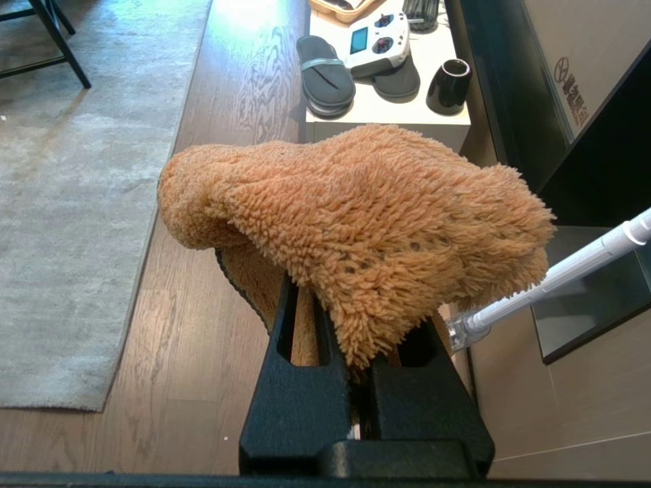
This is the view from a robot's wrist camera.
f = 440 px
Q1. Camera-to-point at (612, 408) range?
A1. Maybe 0.60 m.

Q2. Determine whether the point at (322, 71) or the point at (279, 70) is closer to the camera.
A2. The point at (322, 71), by the look of it.

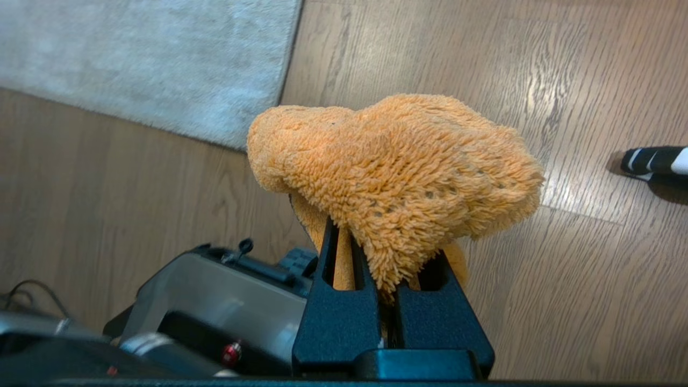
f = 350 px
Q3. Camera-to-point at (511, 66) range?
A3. Maybe 0.58 m.

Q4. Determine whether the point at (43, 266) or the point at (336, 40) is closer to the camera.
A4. The point at (336, 40), by the look of it.

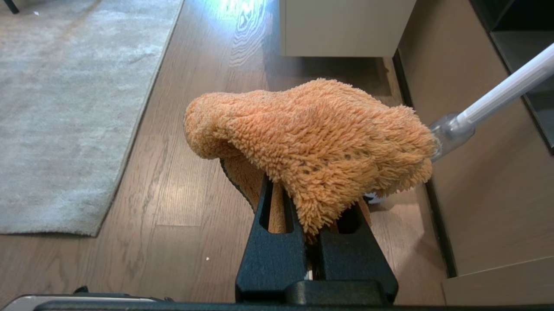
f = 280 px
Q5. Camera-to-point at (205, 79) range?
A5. Maybe 1.05 m.

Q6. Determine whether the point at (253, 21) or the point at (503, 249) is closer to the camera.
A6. The point at (503, 249), by the look of it.

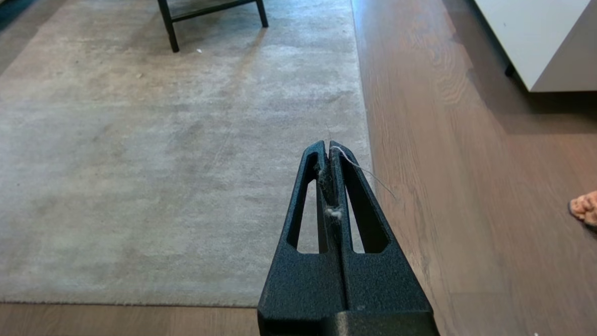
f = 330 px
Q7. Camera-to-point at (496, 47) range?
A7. Maybe 1.30 m.

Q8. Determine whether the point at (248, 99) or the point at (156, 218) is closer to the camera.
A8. The point at (156, 218), by the look of it.

